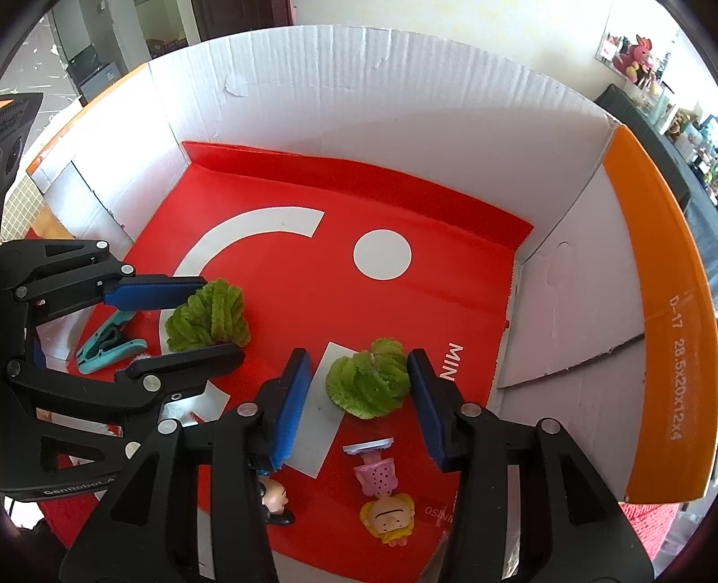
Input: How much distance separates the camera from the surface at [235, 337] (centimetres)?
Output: 12.1
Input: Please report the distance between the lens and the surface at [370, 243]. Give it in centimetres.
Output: 15.6
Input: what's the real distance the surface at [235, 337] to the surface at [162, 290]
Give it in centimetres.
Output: 4.5
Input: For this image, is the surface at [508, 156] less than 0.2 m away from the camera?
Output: Yes.
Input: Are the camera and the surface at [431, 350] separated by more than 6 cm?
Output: Yes.
